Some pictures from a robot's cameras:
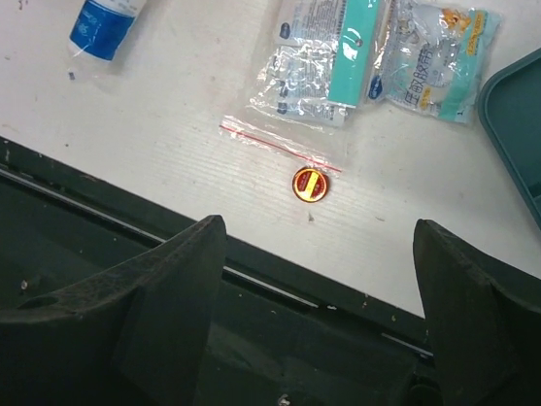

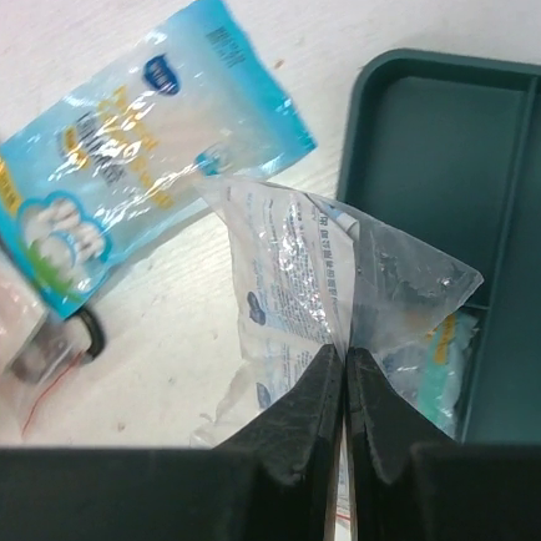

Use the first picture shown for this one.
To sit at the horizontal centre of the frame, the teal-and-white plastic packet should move left.
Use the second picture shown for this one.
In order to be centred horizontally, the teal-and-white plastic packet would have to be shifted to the right.
